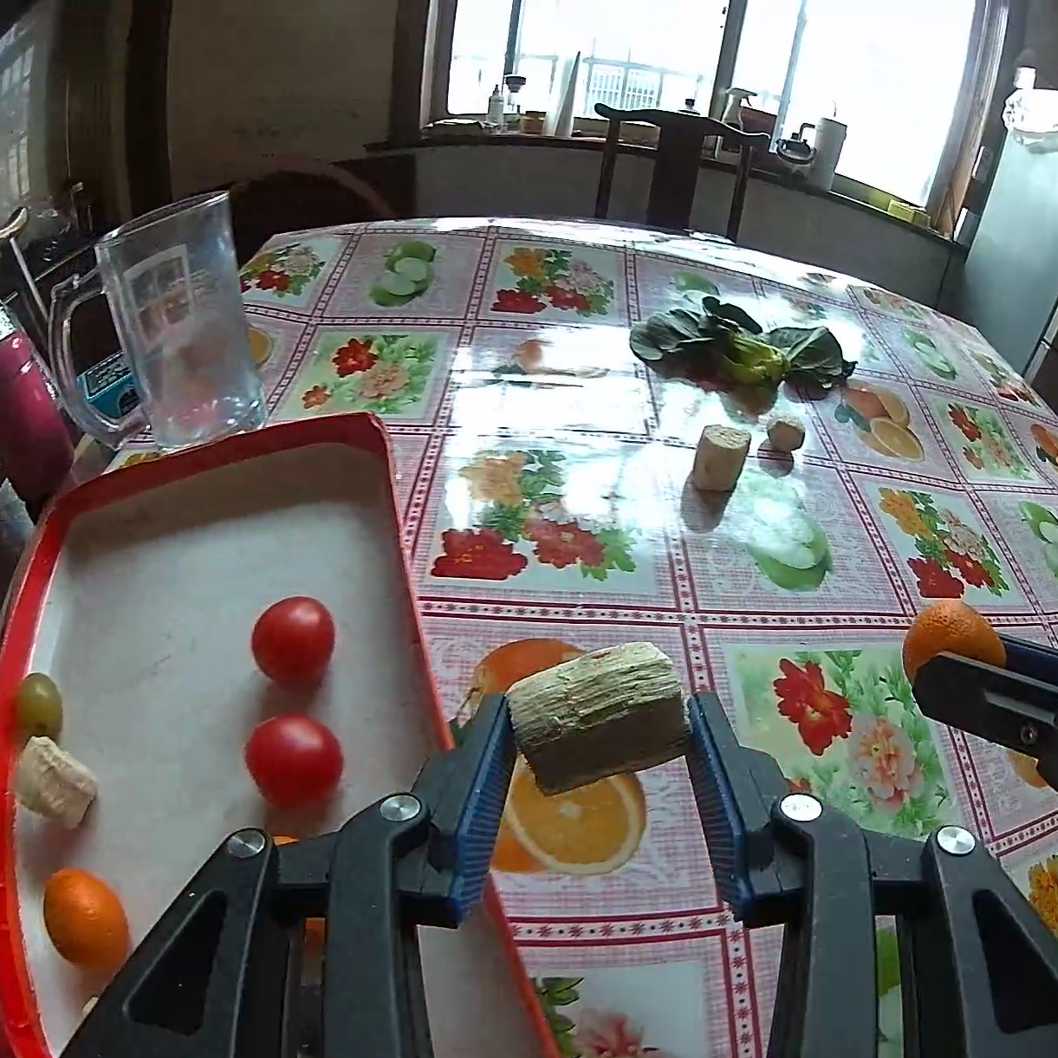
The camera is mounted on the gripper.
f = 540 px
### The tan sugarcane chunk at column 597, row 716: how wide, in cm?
3.6 cm

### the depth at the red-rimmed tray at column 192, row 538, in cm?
21.1 cm

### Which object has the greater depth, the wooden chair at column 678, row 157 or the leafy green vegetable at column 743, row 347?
the wooden chair

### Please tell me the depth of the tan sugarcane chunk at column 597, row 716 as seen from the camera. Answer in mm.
104 mm

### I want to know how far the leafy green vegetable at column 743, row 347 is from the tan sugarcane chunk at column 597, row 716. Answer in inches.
12.6 in

